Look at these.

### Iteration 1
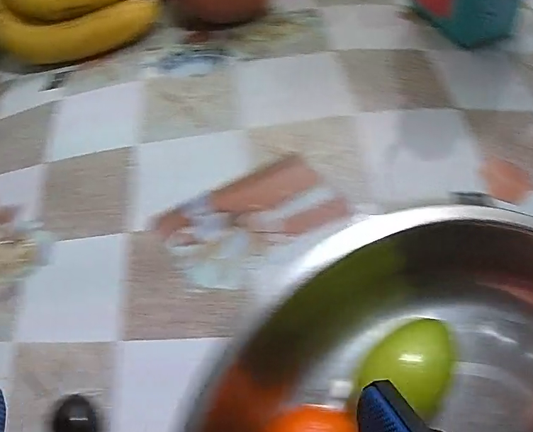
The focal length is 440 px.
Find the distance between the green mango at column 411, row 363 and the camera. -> The z-distance from the camera to the green mango at column 411, row 363 is 14.7 centimetres.

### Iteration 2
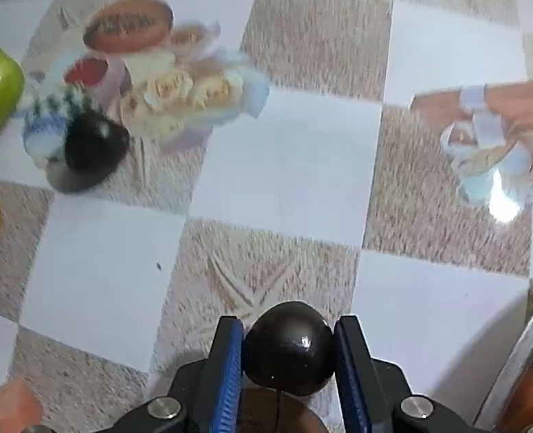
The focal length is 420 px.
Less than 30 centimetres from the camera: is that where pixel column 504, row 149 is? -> yes
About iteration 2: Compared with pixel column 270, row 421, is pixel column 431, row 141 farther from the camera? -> yes
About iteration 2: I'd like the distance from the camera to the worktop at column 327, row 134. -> The photo places the worktop at column 327, row 134 at a depth of 16.5 centimetres.
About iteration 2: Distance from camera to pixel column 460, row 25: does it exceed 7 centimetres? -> yes
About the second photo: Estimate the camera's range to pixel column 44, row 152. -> Pixel column 44, row 152 appears at a camera distance of 18.3 centimetres.
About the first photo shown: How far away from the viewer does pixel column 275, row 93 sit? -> Pixel column 275, row 93 appears at a camera distance of 27.0 centimetres.
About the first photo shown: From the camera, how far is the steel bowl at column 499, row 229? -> The estimated depth of the steel bowl at column 499, row 229 from the camera is 17.5 centimetres.
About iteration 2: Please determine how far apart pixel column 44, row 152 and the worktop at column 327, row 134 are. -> The estimated distance from the worktop at column 327, row 134 to pixel column 44, row 152 is 13.4 centimetres.
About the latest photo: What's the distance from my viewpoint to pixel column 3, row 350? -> The camera depth at pixel column 3, row 350 is 15.5 centimetres.
